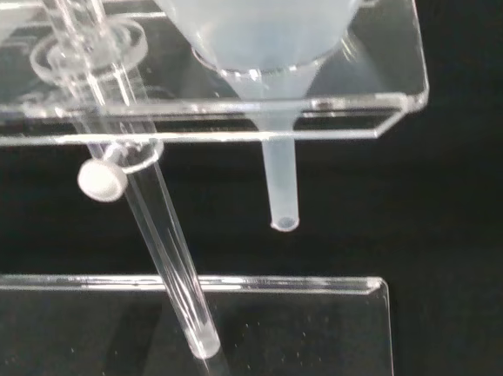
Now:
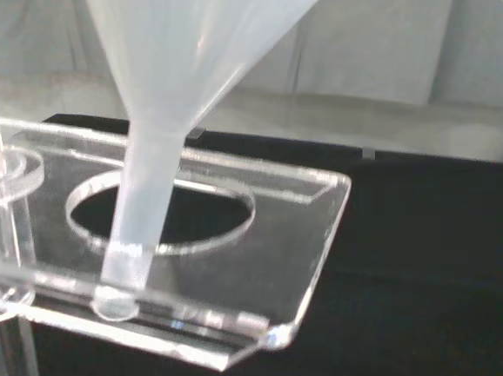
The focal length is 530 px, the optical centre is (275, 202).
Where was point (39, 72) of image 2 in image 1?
out of view
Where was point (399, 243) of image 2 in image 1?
[446, 64]
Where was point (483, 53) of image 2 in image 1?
out of view
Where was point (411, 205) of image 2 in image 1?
[456, 15]
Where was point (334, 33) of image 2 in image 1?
out of view
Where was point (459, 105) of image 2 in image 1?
out of view
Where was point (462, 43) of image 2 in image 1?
out of view
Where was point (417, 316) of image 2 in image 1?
[472, 142]
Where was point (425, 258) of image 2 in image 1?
[477, 75]
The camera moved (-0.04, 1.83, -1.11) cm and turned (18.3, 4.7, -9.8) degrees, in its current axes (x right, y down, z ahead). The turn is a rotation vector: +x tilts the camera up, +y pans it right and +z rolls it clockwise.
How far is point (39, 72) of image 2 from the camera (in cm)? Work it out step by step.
In image 1: out of view, so can't triangulate
Depth by eye: about 101.1 cm
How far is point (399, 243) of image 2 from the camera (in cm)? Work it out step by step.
In image 1: (446, 64)
Lens distortion: small
Without the rotation = (446, 64) rotated by (-18.3, -4.7, 9.8) degrees = (402, 263)
Disparity in y = 263 - 243 = 20 px
Pixels from centre = 263 - 202 = 61 px
Depth = (focal length * move down - pixels from centre * move ahead) / disparity = (530 * 1.83 - 61 * (-1.11)) / 20 = (969.9 - (-67.71)) / 20 = 1037.61 / 20 = 51.9 cm
